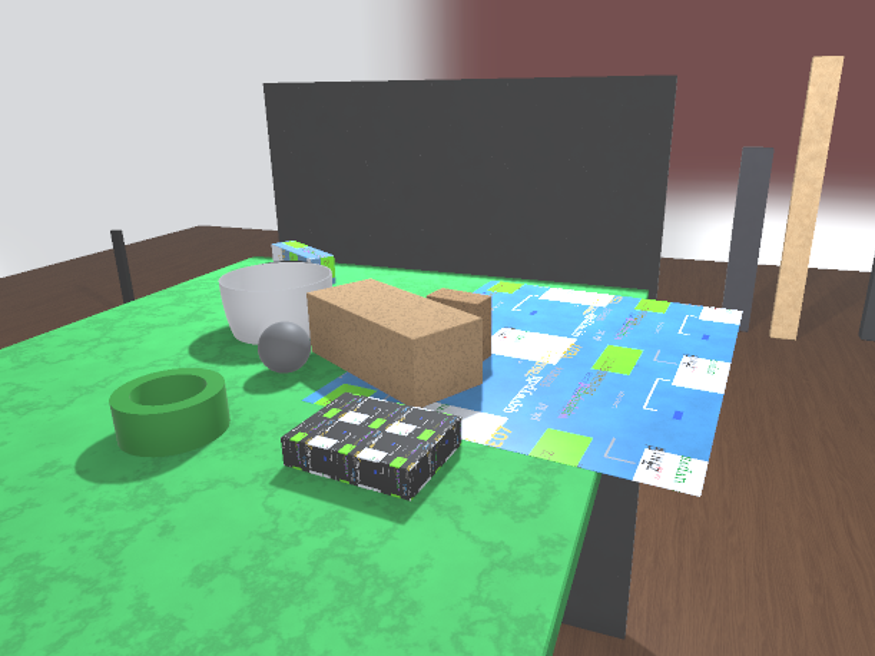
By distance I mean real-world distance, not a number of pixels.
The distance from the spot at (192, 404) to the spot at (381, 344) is 215mm.
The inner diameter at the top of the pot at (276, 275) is 161mm.
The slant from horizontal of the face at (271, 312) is 85 degrees.
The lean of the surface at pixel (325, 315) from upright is 0 degrees.
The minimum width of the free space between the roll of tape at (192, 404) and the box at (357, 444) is 99mm.
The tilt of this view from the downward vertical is 70 degrees.
